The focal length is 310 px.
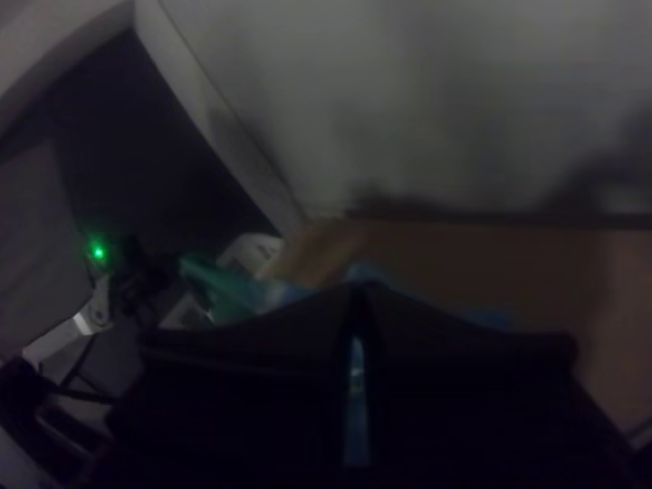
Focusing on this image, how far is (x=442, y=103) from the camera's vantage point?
0.512 meters

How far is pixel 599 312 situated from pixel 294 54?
80.7 cm

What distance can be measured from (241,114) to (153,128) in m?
0.694

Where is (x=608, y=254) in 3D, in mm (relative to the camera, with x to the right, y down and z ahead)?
(386, 30, 299)

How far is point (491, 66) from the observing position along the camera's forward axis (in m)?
0.386

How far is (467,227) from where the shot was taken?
53.8cm

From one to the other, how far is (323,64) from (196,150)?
3.852 feet

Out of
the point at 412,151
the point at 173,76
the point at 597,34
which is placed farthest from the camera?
the point at 173,76

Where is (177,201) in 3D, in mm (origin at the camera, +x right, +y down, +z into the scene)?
(-815, -211, 1545)

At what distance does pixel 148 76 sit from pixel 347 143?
1.326 m

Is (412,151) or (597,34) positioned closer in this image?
(597,34)

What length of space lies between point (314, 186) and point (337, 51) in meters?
0.582

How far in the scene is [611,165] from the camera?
342 mm

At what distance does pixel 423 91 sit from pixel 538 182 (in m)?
0.287

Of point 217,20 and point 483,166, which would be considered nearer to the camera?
point 483,166

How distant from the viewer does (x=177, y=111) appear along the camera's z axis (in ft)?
4.780

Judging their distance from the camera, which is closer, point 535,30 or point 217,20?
point 535,30

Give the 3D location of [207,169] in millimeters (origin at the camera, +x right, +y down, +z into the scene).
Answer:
(-667, -397, 1615)

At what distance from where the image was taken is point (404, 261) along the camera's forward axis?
0.584 m

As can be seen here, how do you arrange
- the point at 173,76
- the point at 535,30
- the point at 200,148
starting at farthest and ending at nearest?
the point at 200,148 → the point at 173,76 → the point at 535,30

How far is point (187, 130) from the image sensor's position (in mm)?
1512

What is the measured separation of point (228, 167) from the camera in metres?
1.645

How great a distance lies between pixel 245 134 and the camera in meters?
1.190
